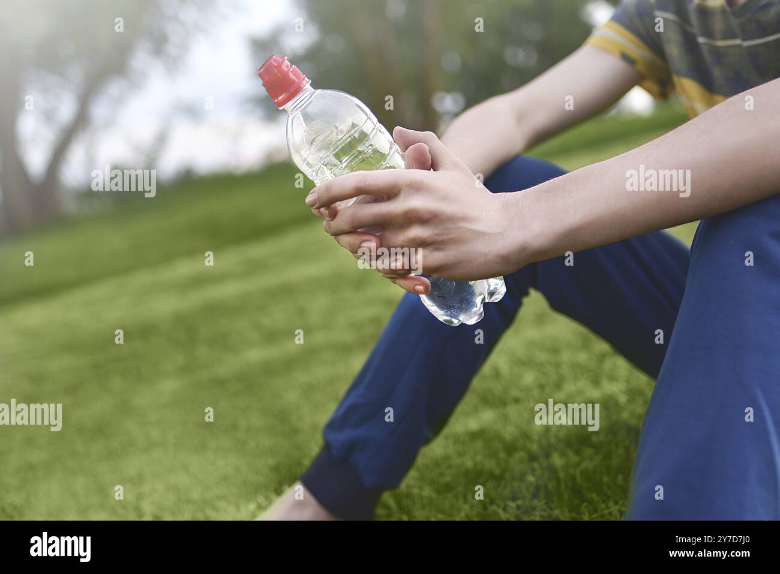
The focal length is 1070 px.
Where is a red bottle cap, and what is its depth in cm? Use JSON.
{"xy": [281, 80], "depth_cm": 89.7}
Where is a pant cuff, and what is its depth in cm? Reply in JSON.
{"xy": [339, 487], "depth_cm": 105.5}
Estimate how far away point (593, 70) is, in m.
1.084
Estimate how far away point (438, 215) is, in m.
0.815
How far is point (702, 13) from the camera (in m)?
0.963
